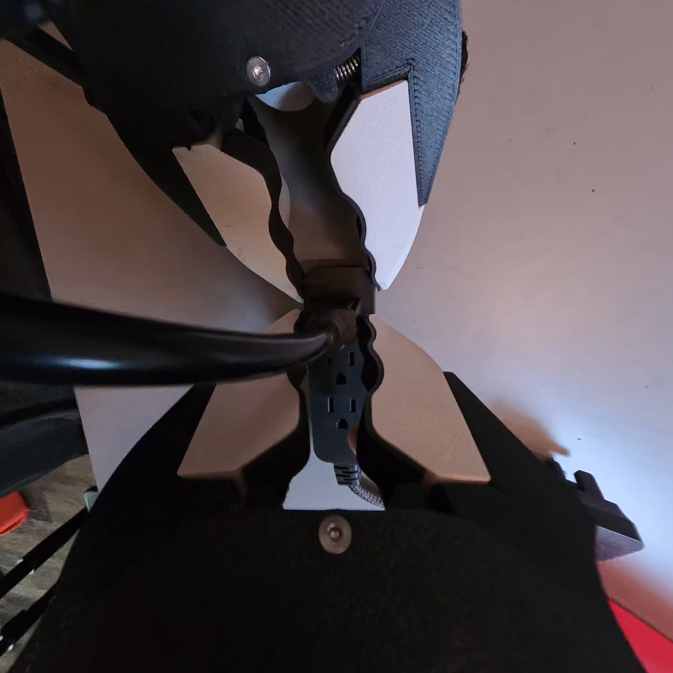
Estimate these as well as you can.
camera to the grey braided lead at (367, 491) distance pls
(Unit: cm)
Estimated at 19.8 cm.
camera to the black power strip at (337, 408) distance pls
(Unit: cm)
Estimated at 16.4 cm.
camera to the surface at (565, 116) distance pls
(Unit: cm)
Estimated at 13.4 cm.
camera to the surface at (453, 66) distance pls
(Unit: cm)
Estimated at 7.3 cm.
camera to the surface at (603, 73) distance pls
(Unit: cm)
Estimated at 12.8 cm.
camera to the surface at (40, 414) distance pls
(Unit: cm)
Estimated at 21.5 cm.
